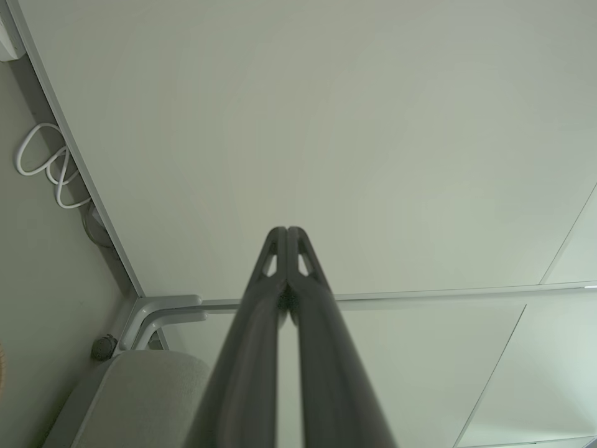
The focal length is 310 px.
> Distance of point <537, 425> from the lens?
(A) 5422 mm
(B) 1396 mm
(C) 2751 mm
B
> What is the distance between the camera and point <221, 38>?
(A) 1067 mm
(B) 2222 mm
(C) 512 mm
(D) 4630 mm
C
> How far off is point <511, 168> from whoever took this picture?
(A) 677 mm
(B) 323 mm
A
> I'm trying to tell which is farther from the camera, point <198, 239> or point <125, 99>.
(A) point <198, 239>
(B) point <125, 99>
A
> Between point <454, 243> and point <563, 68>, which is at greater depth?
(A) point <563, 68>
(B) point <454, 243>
B
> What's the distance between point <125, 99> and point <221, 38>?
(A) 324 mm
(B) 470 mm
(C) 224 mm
C
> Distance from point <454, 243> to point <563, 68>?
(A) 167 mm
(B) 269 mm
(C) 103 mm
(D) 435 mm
D
